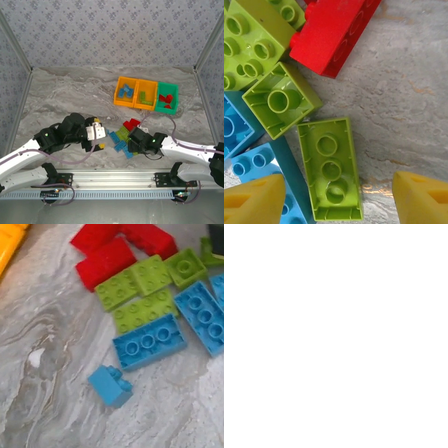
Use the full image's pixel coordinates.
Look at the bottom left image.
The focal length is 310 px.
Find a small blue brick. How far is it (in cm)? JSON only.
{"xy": [111, 385], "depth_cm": 27.1}
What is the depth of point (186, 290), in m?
0.289
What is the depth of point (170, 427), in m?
0.272
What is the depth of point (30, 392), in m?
0.326
